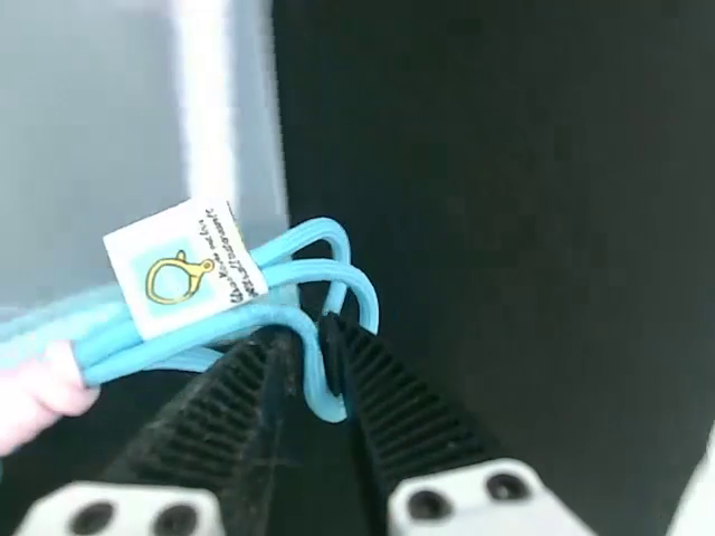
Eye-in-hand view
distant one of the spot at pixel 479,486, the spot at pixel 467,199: the spot at pixel 467,199
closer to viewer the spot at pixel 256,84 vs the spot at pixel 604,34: the spot at pixel 256,84
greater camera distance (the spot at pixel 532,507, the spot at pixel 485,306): the spot at pixel 485,306
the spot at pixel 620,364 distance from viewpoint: 28 centimetres
